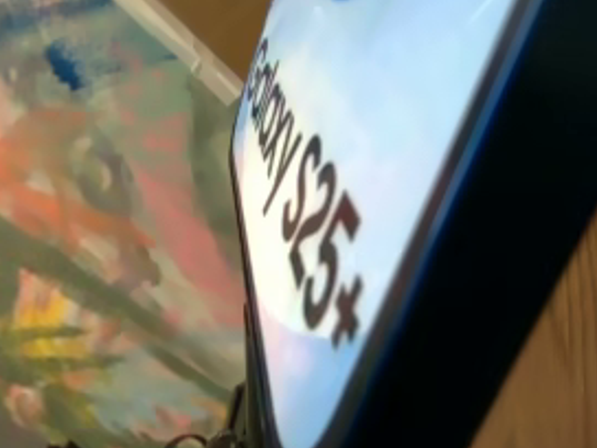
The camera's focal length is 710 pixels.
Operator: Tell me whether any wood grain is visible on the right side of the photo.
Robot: Yes, at the lower right
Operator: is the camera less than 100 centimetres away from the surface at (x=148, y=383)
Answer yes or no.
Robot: no
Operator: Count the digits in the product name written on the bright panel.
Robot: There are two digits.
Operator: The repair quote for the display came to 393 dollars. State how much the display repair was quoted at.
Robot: The repair was quoted at 393 dollars.
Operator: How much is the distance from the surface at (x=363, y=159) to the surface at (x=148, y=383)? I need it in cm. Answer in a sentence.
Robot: The vector from the surface at (x=363, y=159) to the surface at (x=148, y=383) has a length of 129.9 centimetres.
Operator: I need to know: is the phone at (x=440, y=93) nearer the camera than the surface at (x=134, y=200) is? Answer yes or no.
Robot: yes
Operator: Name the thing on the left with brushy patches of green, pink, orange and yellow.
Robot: A colourful painting
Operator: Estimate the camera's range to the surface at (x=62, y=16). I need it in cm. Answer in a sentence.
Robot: From the viewpoint of this photo, the surface at (x=62, y=16) is 84.0 centimetres away.
